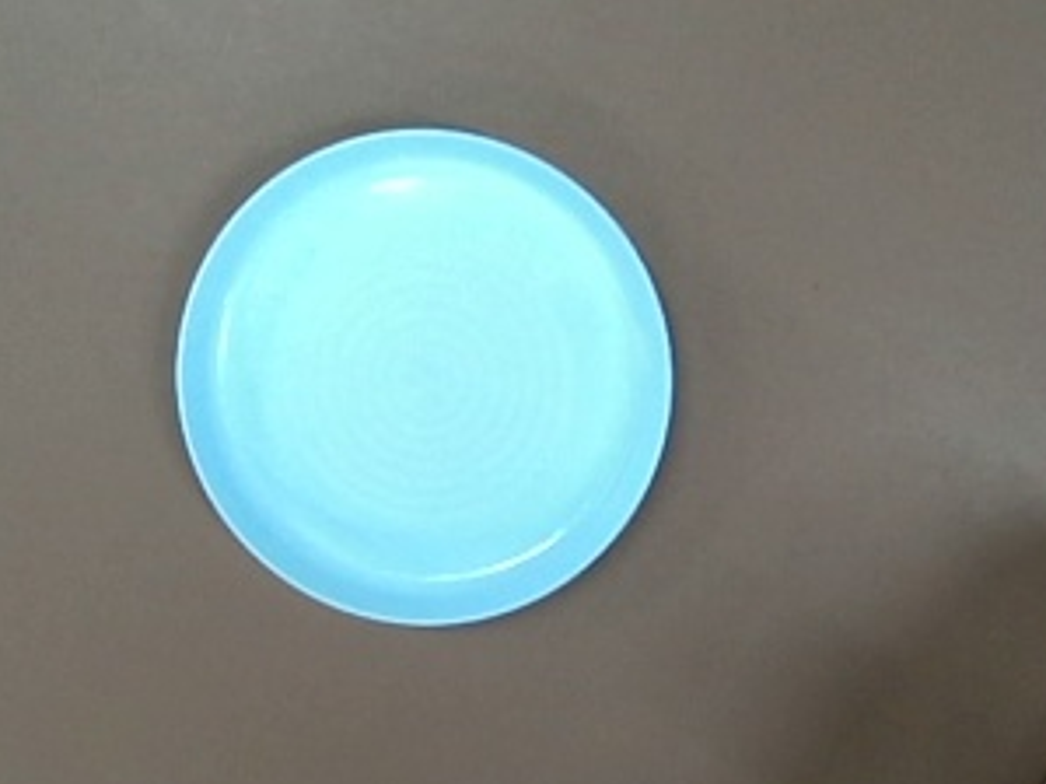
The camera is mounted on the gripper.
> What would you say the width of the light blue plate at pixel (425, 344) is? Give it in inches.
around 7.3 inches
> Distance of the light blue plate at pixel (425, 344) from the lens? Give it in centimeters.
around 52.0 centimeters
